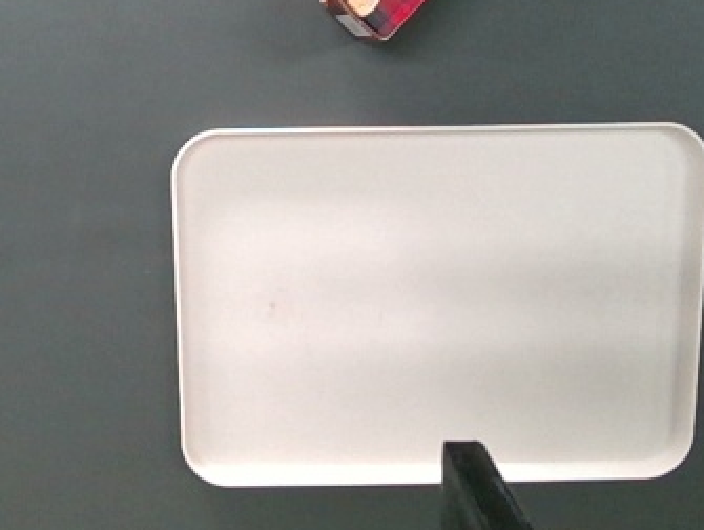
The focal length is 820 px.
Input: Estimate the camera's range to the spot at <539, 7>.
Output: 55.6 centimetres
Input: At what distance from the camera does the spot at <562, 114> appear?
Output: 57.3 centimetres
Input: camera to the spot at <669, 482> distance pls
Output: 64.1 centimetres
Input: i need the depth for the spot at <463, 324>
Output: 59.5 centimetres
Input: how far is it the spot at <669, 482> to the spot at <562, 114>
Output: 28.3 centimetres
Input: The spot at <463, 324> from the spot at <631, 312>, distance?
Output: 12.0 centimetres
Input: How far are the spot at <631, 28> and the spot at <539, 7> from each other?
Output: 6.6 centimetres
